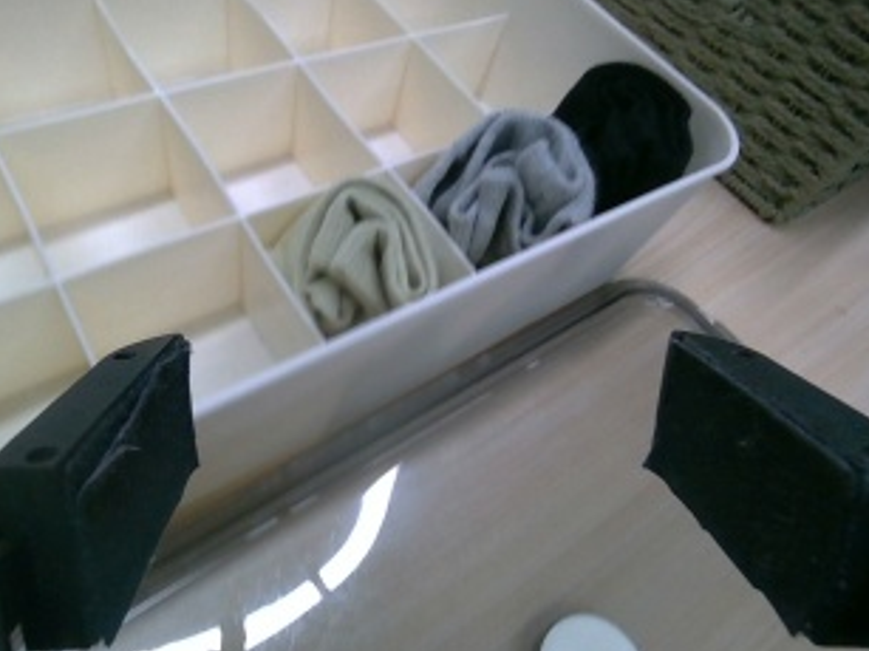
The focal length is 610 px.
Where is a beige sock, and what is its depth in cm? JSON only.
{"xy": [360, 256], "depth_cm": 16.7}
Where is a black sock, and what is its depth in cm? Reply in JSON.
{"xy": [635, 123], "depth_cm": 22.2}
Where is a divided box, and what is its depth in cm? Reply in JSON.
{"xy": [117, 202], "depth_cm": 24.4}
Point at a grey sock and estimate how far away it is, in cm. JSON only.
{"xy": [516, 182], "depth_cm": 19.6}
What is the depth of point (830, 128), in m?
0.279
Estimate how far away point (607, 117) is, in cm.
23.2
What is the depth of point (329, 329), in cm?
18.3
